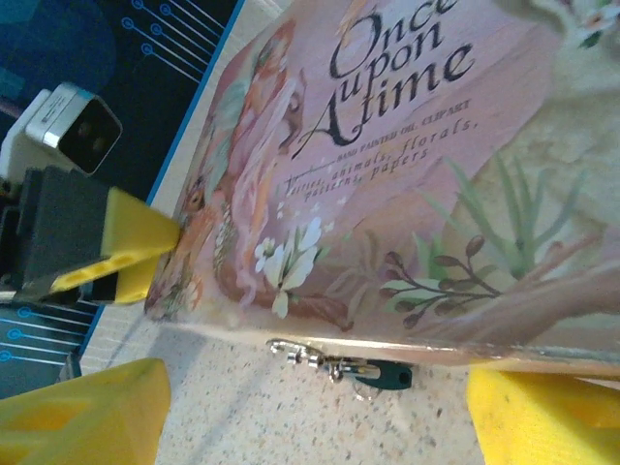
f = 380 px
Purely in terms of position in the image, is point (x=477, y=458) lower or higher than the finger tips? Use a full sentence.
In the image, point (x=477, y=458) appears lower than the finger tips.
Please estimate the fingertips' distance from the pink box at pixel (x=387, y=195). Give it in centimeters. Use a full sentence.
The straight-line distance between the gripper tips and the pink box at pixel (x=387, y=195) is 5.0 cm.
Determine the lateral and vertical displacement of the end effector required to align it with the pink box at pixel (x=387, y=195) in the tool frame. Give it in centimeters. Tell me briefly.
Go 1.8 cm right and 3.8 cm up.
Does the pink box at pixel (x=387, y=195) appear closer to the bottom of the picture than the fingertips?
No.
